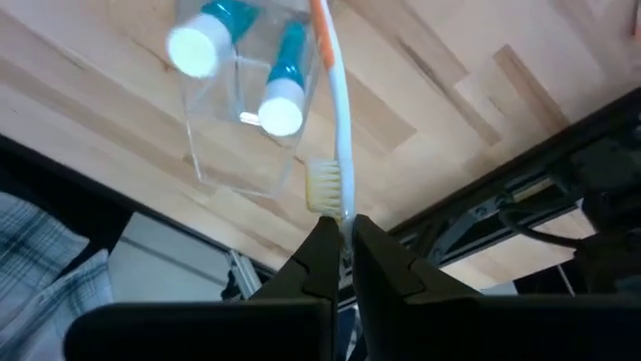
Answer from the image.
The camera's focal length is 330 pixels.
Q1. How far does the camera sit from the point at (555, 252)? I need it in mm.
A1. roughly 365 millimetres

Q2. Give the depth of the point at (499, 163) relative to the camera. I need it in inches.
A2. roughly 11.5 inches

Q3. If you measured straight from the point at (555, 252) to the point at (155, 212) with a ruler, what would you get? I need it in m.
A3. roughly 0.460 metres

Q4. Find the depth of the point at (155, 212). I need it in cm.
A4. roughly 37.7 centimetres

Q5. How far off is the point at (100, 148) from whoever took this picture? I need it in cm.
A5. roughly 31.9 centimetres

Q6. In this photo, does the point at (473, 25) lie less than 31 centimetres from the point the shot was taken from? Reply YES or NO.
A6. YES

